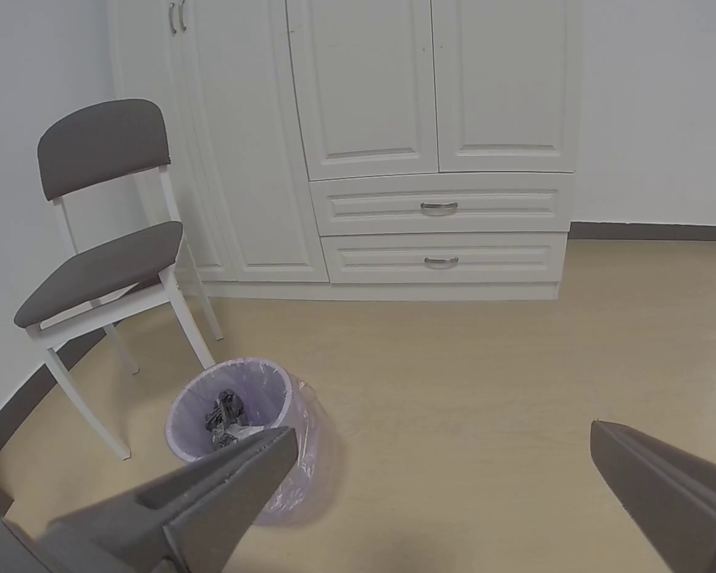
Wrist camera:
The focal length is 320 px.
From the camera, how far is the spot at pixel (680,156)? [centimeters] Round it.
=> That's 92 cm.
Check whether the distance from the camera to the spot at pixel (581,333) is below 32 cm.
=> no
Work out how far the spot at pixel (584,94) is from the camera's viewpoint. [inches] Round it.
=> Its depth is about 38 in.
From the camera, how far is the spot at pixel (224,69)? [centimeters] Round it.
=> Estimated at 87 cm.
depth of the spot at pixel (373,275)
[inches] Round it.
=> About 43 in.
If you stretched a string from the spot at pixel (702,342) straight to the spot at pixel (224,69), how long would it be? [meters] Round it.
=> Around 1.71 m.
